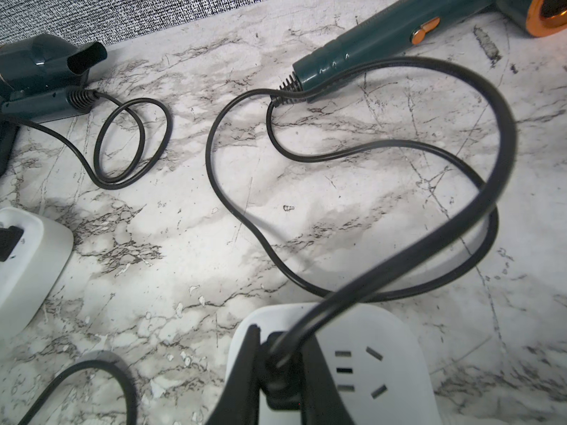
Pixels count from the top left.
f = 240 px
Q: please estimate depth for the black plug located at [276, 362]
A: 0.073m, roughly.
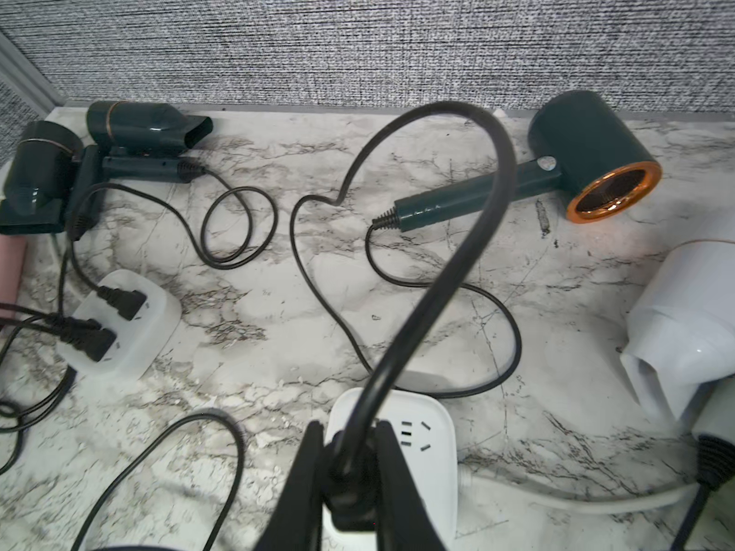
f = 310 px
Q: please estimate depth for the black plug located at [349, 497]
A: 0.075m, roughly.
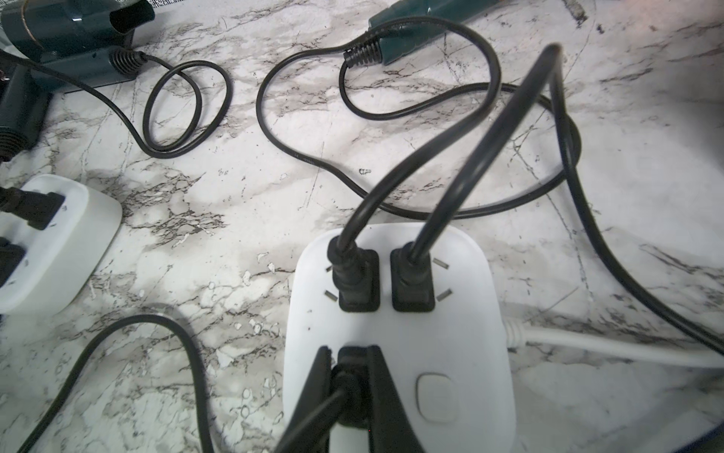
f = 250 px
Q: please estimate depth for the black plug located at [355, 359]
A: 0.089m, roughly.
